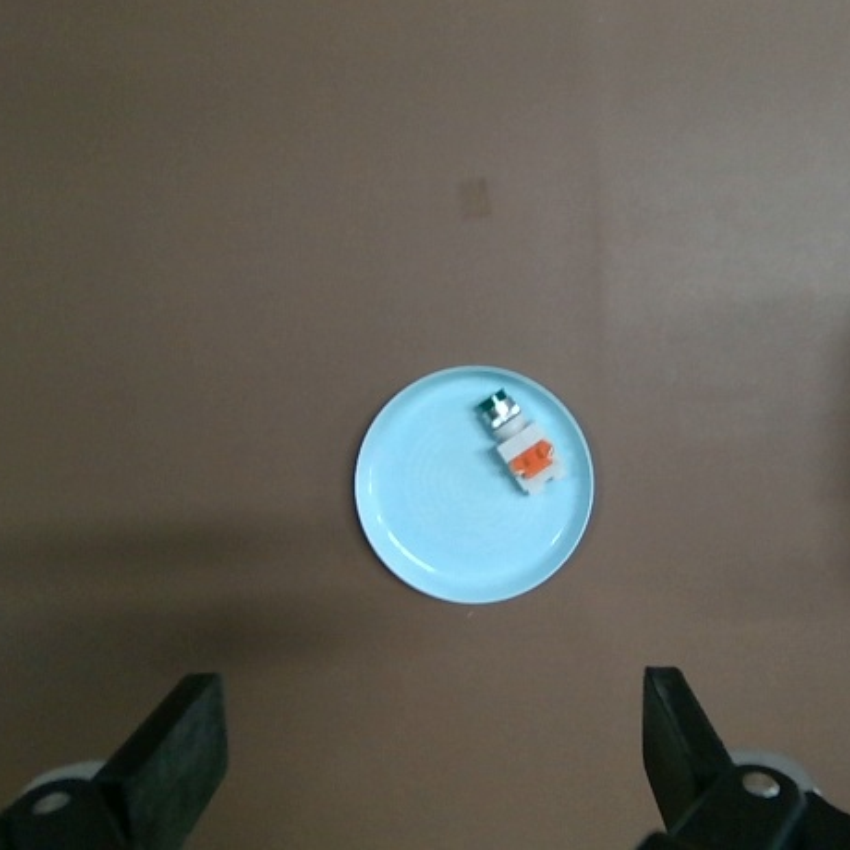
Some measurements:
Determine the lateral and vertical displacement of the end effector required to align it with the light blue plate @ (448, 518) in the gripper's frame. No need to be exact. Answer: left: 2 centimetres / down: 6 centimetres
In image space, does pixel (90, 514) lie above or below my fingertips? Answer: above
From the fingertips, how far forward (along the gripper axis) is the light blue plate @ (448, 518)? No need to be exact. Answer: approx. 40 centimetres
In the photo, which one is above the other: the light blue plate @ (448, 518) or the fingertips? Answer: the light blue plate @ (448, 518)
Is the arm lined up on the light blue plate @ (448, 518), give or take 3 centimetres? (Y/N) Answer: N
